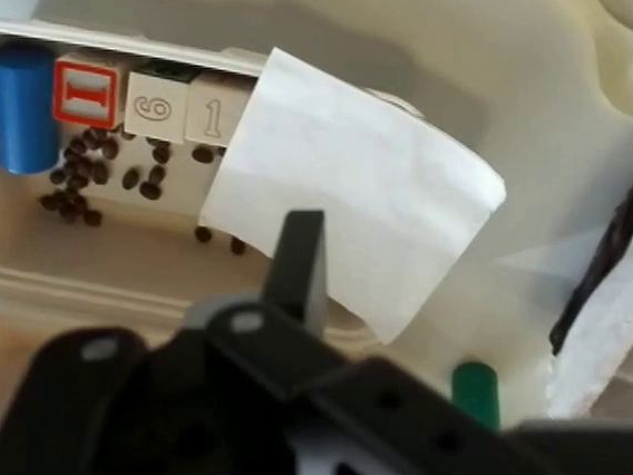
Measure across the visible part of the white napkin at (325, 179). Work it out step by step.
Actual size: about 12.5 cm
Edge pixels: (240, 123), (454, 264)
Size in the image = sqrt((454 - 240)^2 + (264 - 123)^2) = 256 px
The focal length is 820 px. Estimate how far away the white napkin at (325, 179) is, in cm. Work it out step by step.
Distance from the camera = focal length * actual size / size in the image = 820 * 12.5 / 256 = 40.0 cm
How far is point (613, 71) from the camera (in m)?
0.40
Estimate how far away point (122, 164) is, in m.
0.45
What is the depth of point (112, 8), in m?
0.41
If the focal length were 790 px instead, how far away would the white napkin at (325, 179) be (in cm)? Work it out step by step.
Distance from the camera = focal length * actual size / size in the image = 790 * 12.5 / 256 = 38.6 cm
